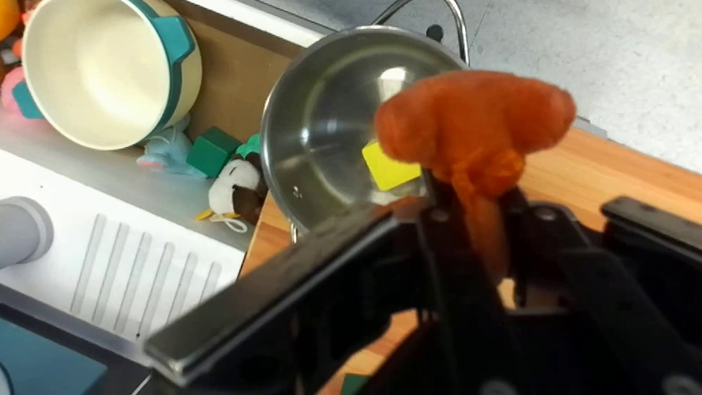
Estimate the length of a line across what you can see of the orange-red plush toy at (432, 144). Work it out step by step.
True size ≈ 4.5 cm
Edge pixels: (374, 120), (518, 181)
Apparent size = √((518 - 374)² + (181 - 120)²) = 156 px
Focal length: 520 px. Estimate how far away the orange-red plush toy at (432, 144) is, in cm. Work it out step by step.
Distance = focal length × true size / apparent size = 520 × 4.5 / 156 = 15.0 cm
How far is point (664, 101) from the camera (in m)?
0.91
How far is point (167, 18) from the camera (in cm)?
38.0
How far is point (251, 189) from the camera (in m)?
0.41
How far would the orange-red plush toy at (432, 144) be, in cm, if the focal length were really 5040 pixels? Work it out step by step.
Distance = focal length × true size / apparent size = 5040 × 4.5 / 156 = 145.4 cm
